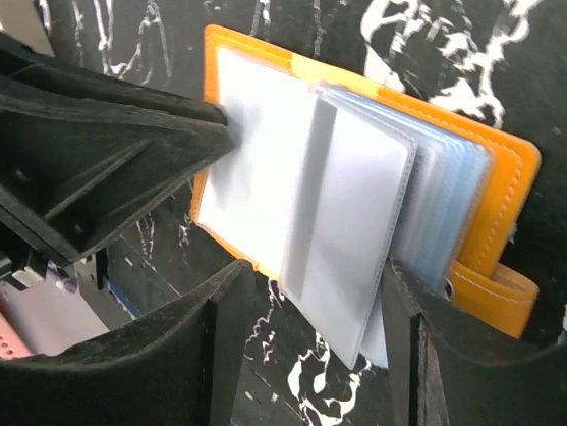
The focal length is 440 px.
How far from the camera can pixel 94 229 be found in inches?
7.56

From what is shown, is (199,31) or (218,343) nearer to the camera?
(218,343)

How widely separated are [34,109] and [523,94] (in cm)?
15.7

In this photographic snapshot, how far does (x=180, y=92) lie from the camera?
0.245m

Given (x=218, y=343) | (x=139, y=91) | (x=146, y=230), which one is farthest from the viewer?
(x=146, y=230)

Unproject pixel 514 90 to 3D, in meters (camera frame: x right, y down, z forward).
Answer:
(0.067, -0.036, 0.120)

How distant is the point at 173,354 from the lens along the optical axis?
7.8 cm

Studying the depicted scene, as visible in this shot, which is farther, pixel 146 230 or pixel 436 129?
pixel 146 230

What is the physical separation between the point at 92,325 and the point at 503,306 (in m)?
0.444

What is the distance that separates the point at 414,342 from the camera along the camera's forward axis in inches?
3.29

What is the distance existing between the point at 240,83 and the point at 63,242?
9.5 centimetres

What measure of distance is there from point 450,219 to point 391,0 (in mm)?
74

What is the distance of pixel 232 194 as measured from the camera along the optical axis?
21.4cm

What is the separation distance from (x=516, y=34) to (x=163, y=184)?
14.5 centimetres

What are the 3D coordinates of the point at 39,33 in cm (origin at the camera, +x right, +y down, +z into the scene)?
(-17.8, -13.3, 34.8)

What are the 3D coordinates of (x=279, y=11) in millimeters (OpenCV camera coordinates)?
(-1, -80, 178)

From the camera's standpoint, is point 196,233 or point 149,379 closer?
point 149,379

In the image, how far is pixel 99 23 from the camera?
0.950ft

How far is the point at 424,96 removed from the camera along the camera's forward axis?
0.462 feet

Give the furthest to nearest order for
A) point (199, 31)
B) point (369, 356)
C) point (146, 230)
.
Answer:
point (146, 230)
point (199, 31)
point (369, 356)

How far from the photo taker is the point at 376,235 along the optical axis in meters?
0.144

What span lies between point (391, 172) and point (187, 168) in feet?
0.320

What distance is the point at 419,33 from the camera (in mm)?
137
